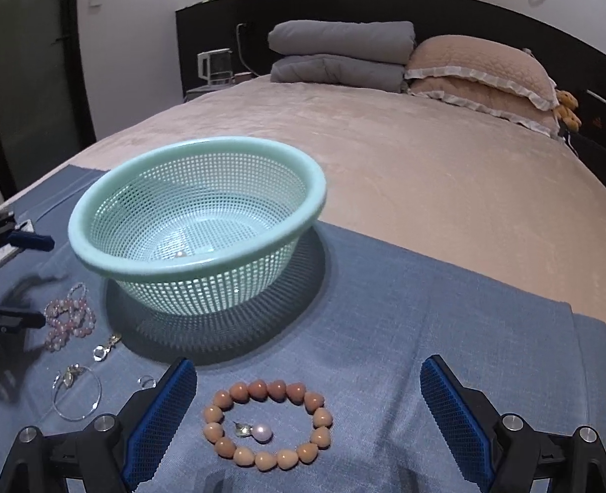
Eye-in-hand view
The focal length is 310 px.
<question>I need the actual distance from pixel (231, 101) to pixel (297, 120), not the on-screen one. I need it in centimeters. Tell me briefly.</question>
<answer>Measured in 3D, the distance from pixel (231, 101) to pixel (297, 120) is 38.8 cm.</answer>
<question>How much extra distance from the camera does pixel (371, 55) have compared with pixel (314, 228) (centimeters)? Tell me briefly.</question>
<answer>The extra depth of pixel (371, 55) over pixel (314, 228) is 75.4 cm.</answer>
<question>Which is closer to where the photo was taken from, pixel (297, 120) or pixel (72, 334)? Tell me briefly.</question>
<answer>In the depth comparison of pixel (297, 120) and pixel (72, 334), the closer one is pixel (72, 334).</answer>
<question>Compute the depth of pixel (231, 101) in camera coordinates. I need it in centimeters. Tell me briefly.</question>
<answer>The camera sees pixel (231, 101) at a depth of 89.9 cm.</answer>
